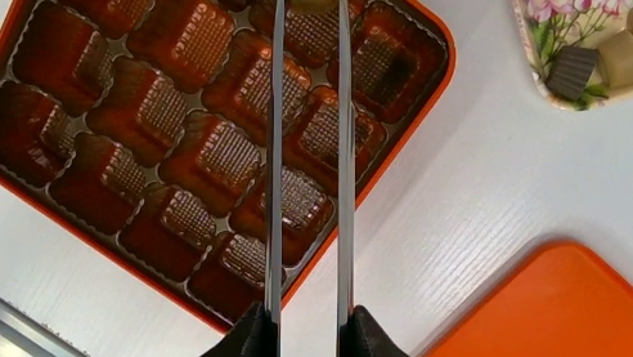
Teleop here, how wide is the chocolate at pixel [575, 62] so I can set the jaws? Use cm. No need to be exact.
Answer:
2 centimeters.
